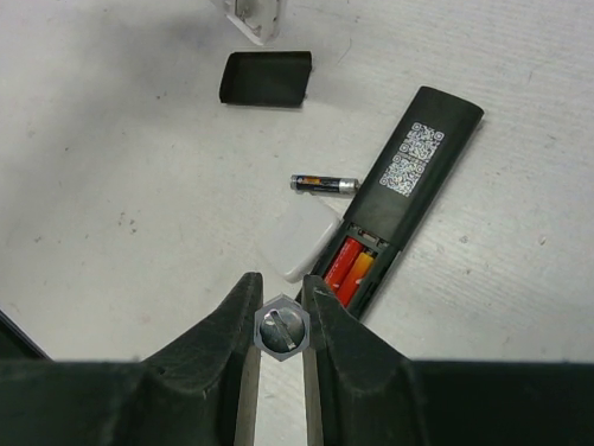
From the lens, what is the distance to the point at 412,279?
0.257 m

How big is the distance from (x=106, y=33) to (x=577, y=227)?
394 mm

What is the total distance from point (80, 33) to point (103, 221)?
193mm

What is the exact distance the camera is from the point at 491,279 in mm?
242

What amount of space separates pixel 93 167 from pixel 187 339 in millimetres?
325

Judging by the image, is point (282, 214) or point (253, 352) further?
point (282, 214)

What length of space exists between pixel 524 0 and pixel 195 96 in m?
0.226

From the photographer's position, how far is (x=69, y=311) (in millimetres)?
347

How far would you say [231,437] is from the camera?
0.066 metres

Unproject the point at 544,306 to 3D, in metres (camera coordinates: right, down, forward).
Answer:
(0.122, 0.041, 0.229)

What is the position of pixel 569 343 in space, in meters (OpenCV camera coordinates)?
(0.130, 0.057, 0.222)

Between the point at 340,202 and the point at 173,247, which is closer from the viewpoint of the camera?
the point at 340,202

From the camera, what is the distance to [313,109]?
1.012 feet

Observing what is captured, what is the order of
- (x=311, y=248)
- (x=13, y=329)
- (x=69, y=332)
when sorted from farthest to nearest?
(x=13, y=329), (x=69, y=332), (x=311, y=248)

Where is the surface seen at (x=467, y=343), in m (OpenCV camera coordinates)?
(0.087, 0.062, 0.238)

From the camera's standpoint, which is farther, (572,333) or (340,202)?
(340,202)

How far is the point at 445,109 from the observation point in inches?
10.17

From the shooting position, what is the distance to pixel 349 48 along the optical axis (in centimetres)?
31.0

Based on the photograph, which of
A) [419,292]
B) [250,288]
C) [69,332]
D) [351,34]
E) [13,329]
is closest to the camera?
[250,288]

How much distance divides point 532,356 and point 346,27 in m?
0.230

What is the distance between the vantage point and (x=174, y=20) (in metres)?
0.380

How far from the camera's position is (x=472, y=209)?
0.254 meters

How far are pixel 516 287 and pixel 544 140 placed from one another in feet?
0.263
